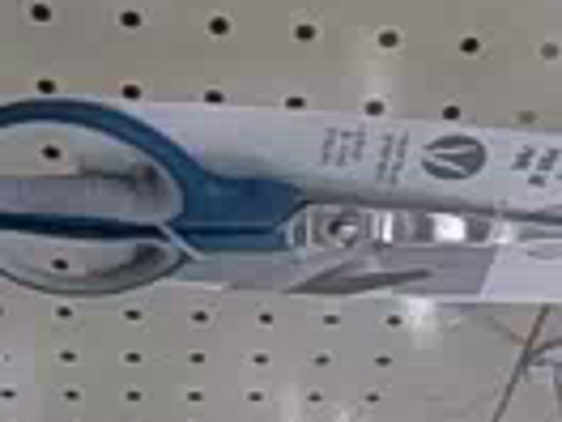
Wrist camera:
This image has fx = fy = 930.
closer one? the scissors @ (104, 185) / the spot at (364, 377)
The scissors @ (104, 185)

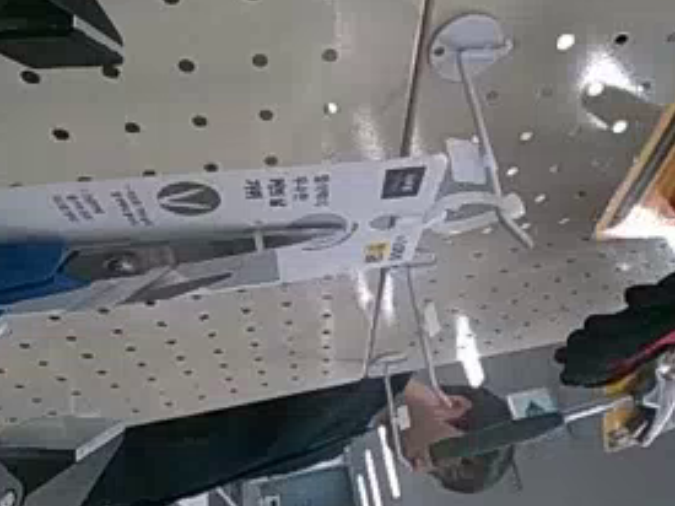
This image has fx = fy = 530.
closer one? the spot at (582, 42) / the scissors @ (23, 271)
The scissors @ (23, 271)

